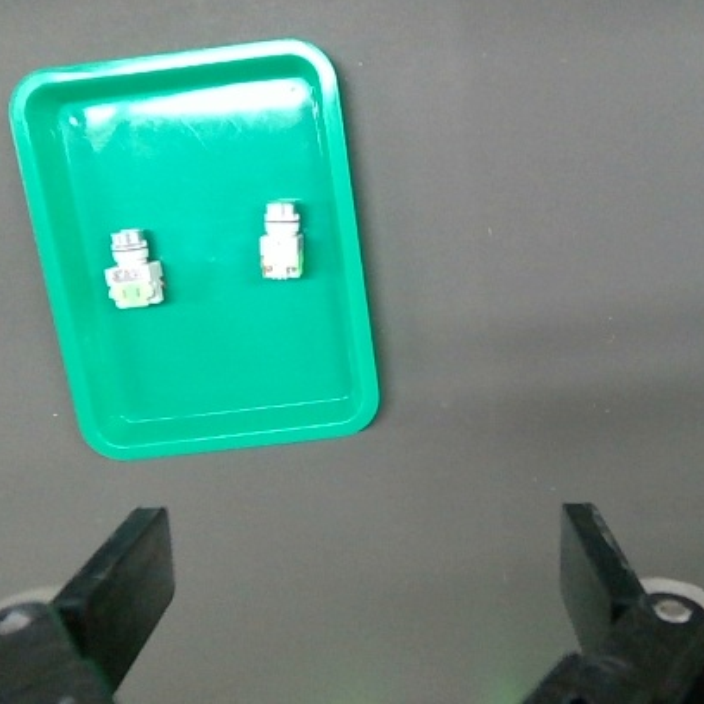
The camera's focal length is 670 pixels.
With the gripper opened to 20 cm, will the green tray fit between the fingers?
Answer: nope
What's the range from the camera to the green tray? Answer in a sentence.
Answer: The green tray sits 56 cm from the camera.
